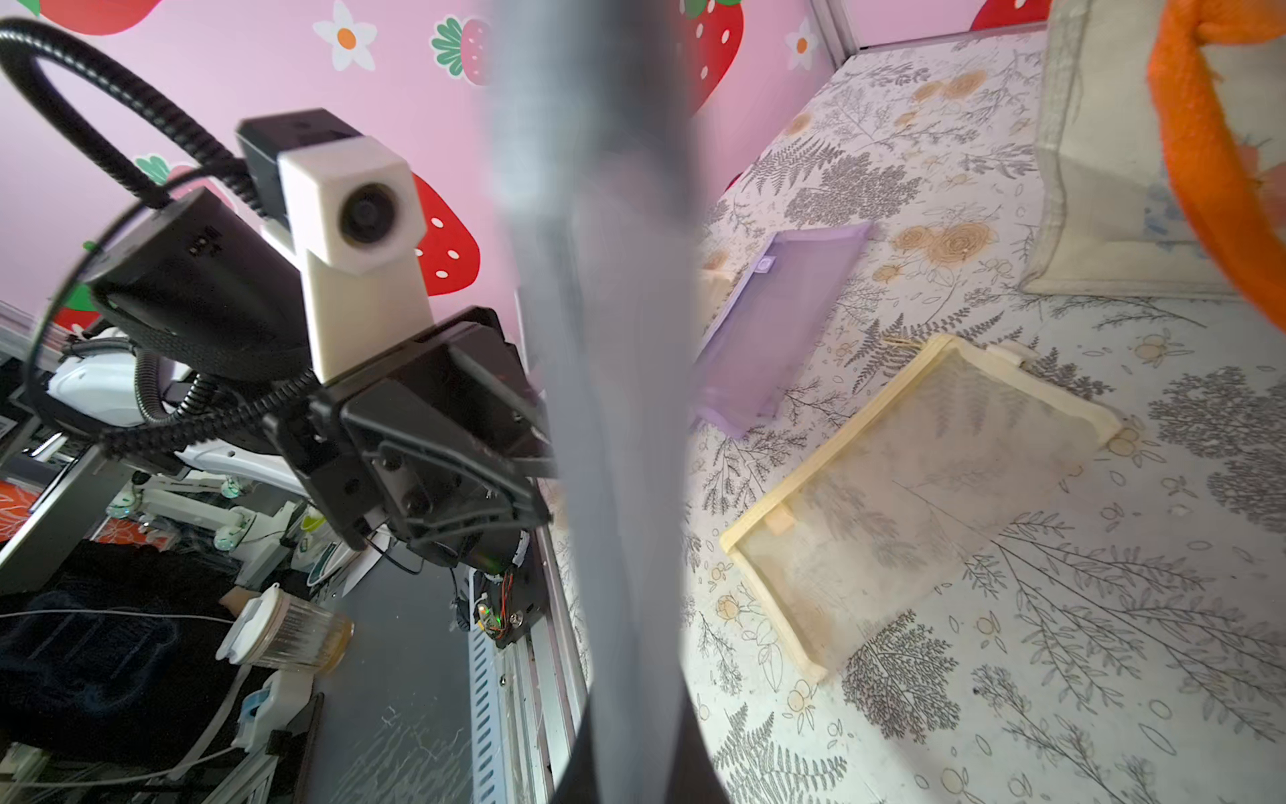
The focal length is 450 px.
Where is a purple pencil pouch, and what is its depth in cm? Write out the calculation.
Pixel: (761, 339)
Edge pixels: (711, 422), (827, 228)
Size in the image = √((827 − 711)² + (422 − 228)²) = 226 px
Actual size ≈ 22.5 cm
Depth = focal length × actual size / size in the image = 450 × 22.5 / 226 = 44.8 cm
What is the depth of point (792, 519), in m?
0.34
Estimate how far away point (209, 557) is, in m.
1.16
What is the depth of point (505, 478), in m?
0.16
